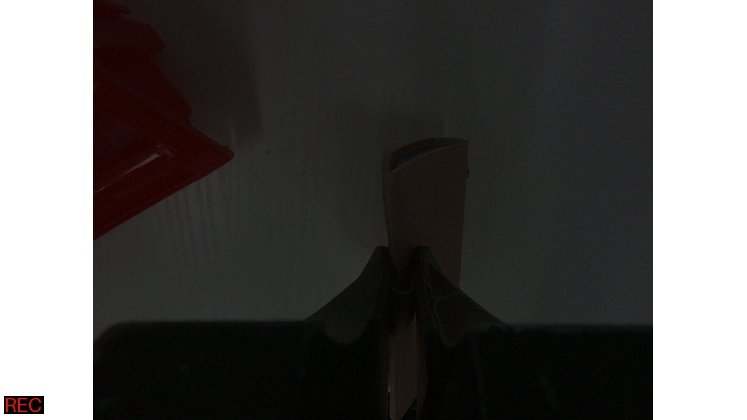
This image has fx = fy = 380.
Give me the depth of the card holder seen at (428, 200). about 0.146 m
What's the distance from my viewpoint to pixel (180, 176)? about 0.161 m
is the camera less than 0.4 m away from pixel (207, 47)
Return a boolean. true
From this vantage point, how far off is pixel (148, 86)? about 0.156 m
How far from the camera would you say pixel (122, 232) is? about 0.203 m
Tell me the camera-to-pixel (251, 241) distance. about 0.214 m
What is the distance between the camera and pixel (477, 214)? about 0.228 m
